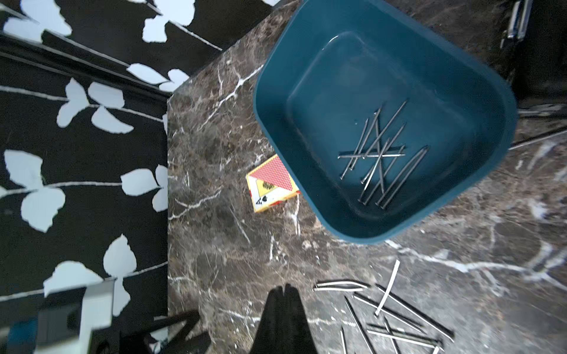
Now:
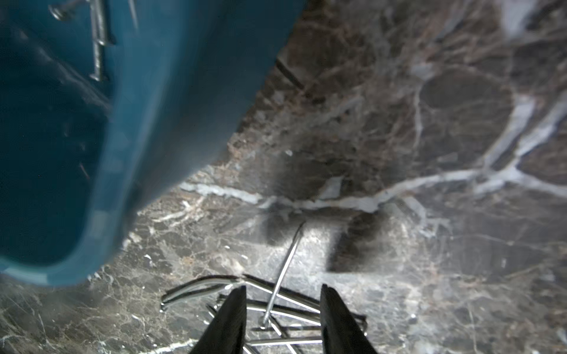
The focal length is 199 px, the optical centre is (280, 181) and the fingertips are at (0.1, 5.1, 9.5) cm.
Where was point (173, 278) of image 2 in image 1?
[327, 274]
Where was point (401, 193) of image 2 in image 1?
[482, 267]
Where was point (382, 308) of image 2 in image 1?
[464, 334]
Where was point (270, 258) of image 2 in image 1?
[396, 280]
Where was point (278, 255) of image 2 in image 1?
[402, 280]
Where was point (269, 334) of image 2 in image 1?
[378, 330]
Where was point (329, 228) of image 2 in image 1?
[437, 273]
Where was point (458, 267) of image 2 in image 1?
[517, 320]
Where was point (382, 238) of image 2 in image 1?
[469, 288]
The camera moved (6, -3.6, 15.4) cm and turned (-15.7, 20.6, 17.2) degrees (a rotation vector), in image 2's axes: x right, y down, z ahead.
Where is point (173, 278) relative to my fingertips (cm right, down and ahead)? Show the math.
Same point in image 1: (327, 274)
Lens distortion: small
Without the rotation = (327, 274) rotated by (15.7, -20.6, -17.2) degrees = (269, 206)
Parallax in x = 269 - 173 = 96 px
Pixels from centre = 269 - 280 = -11 px
Depth = (focal length * move right - pixels from centre * move ahead) / parallax = (199 * 6 - (-11) * 15.4) / 96 = (1194 - (-169.4)) / 96 = 1363.4 / 96 = 14.2 cm
Right of the camera ~ -7.7 cm
Down from the camera ~ 6.5 cm
From the fingertips = (right, down, depth) - fingertips = (-7.7, 6.5, 14.2) - (0.1, 5.1, 9.5) = (-7.8, 1.4, 4.7) cm
Would the fingertips close on that exact spot? no
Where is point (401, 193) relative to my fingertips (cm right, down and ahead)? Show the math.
Same point in image 1: (482, 267)
Lens distortion: small, but non-square pixels can throw off triangulation
Estimated depth ~ 8.2 cm
Right of the camera = (x - centre x) * depth / focal length = (401 - 280) * 8.2 / 199 = 5.0 cm
Down from the camera = (y - centre y) * depth / focal length = (193 - 181) * 8.2 / 199 = 0.5 cm
From the fingertips = (right, down, depth) - fingertips = (5.0, 0.5, 8.2) - (0.1, 5.1, 9.5) = (4.9, -4.6, -1.3) cm
Would the fingertips close on that exact spot? no
